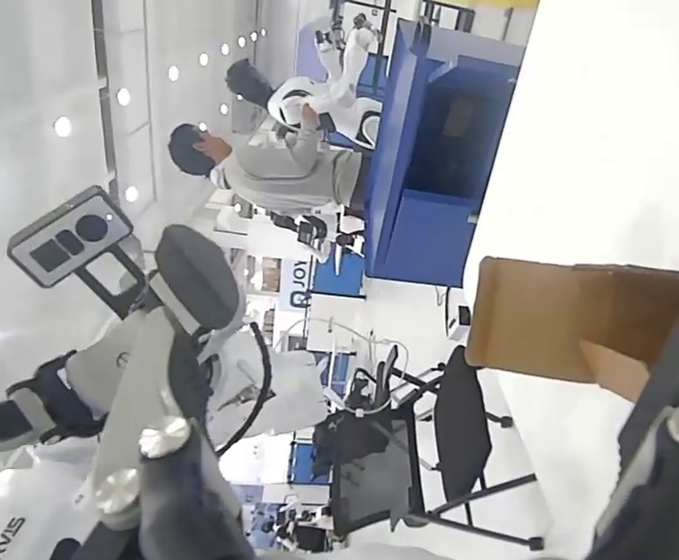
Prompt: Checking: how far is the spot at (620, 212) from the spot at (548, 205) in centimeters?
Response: 14.5

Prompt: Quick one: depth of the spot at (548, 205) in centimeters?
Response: 55.6

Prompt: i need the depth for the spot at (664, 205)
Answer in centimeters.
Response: 35.9

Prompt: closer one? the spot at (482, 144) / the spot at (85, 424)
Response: spot at (85, 424)

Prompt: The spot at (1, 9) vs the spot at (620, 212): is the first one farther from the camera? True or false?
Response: True

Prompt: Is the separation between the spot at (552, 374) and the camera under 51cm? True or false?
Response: True

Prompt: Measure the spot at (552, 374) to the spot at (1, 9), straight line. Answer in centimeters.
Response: 557.6

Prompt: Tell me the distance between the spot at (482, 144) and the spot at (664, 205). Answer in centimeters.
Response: 98.9

